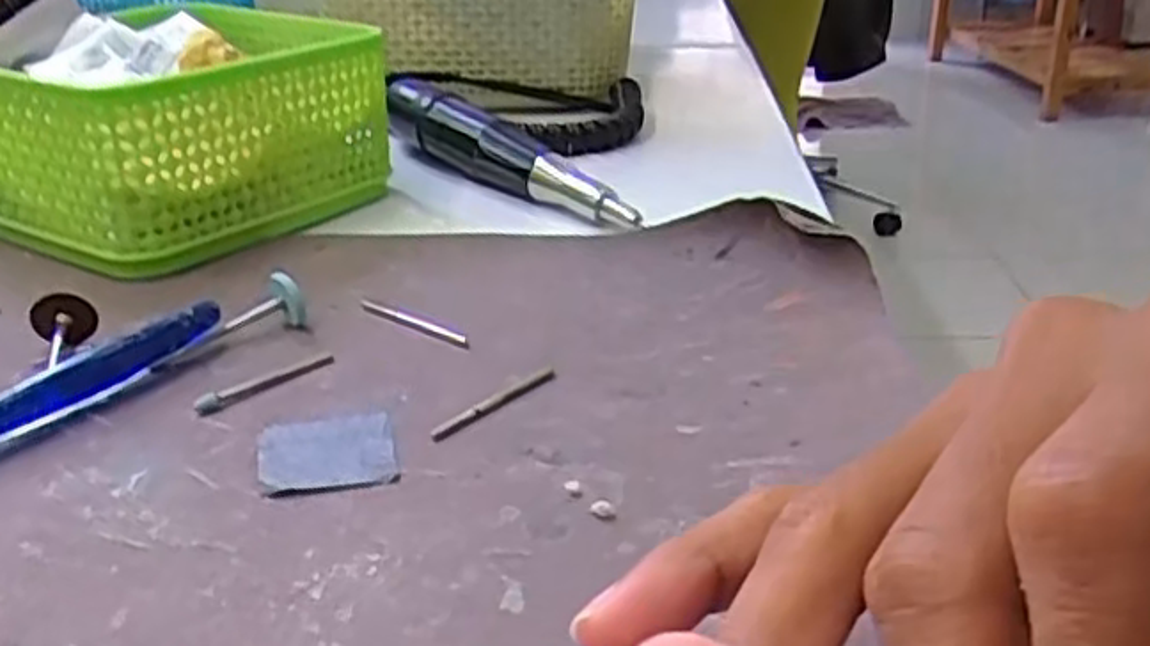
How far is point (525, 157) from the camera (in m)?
0.434
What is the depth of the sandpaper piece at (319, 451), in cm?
26.1
